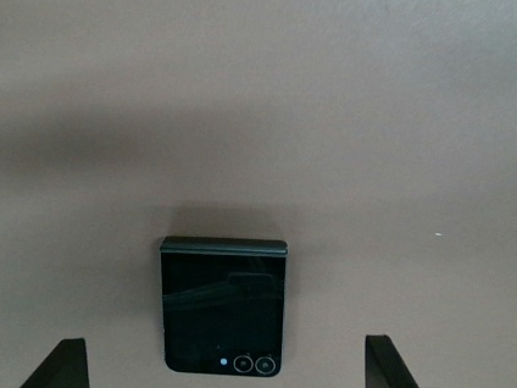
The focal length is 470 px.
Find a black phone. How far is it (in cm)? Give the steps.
Pixel: (223, 284)
Endpoints: (217, 373), (224, 238)
Apparent size = √((224 − 217)² + (373 − 238)²) = 135 px
Physical size ≈ 8.3 cm
Depth = focal length × physical size ÷ apparent size = 470 × 8.3 ÷ 135 = 28.9 cm
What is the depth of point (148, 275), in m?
0.284
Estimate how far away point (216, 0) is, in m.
0.244
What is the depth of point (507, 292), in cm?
27.6
